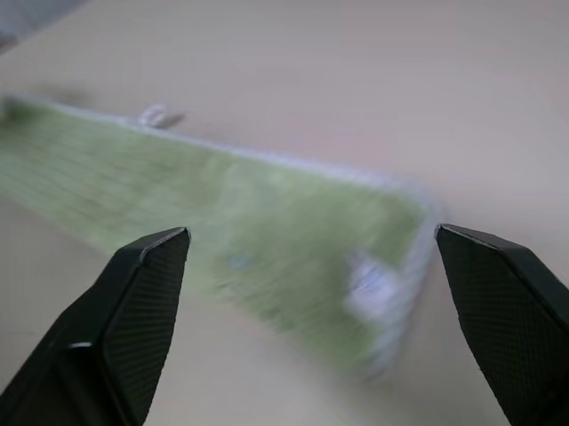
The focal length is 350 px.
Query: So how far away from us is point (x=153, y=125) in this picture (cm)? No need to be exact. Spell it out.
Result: thirty-two centimetres
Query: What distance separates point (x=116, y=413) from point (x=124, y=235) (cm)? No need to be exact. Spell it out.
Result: nineteen centimetres
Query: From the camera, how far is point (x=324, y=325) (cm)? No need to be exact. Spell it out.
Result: seventeen centimetres
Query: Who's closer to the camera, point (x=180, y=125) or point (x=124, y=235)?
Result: point (x=124, y=235)
